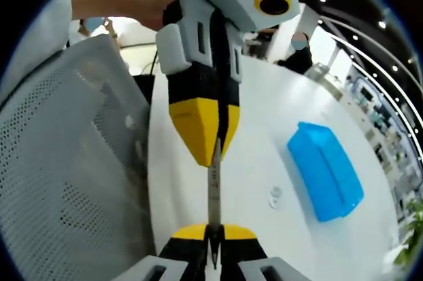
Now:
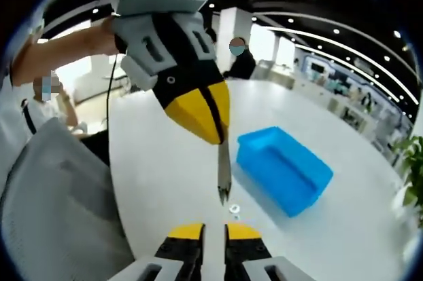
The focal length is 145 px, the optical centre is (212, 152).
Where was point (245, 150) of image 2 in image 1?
[300, 137]
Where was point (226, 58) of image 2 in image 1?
[284, 49]
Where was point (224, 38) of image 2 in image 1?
[286, 30]
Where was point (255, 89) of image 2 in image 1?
[307, 86]
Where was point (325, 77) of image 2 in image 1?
[370, 106]
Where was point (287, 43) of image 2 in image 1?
[345, 58]
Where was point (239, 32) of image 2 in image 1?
[302, 28]
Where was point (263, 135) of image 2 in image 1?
[316, 131]
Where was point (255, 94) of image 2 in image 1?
[306, 90]
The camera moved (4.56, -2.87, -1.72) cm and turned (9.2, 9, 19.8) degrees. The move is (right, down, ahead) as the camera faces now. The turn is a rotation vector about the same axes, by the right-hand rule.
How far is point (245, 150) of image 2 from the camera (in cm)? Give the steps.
Match in image 1: (300, 137)
Lens distortion: too large to triangulate
Estimated depth ~ 24.9 cm
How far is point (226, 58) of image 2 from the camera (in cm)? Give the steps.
Match in image 1: (284, 49)
Lens distortion: too large to triangulate
Estimated depth ~ 295.6 cm
